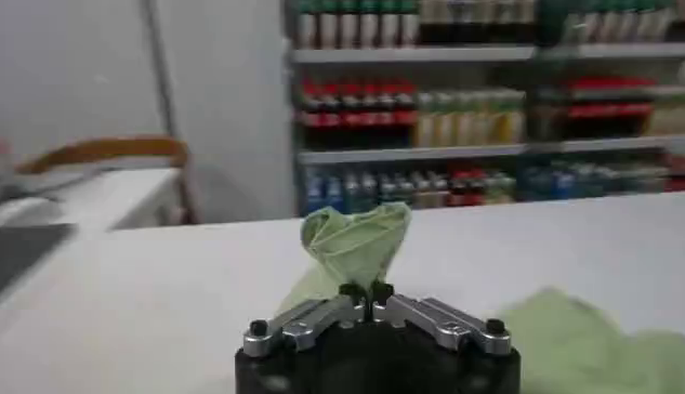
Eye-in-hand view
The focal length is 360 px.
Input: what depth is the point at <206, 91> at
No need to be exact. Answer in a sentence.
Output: The distance between the lens and the point at <206, 91> is 177 cm.
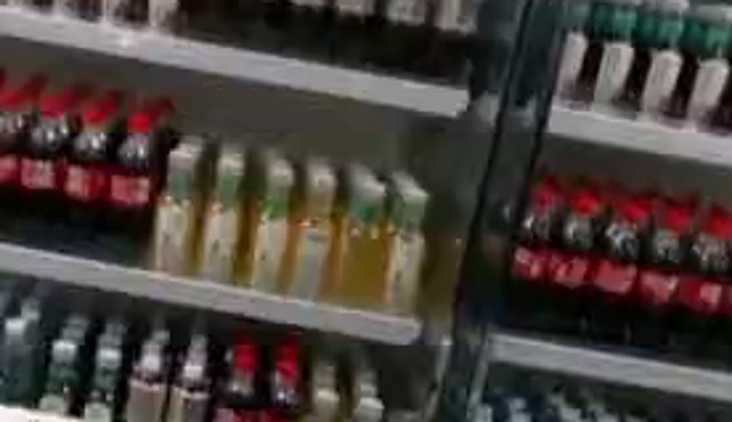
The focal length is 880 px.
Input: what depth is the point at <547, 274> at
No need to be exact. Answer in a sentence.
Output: The distance between the lens and the point at <547, 274> is 144 cm.
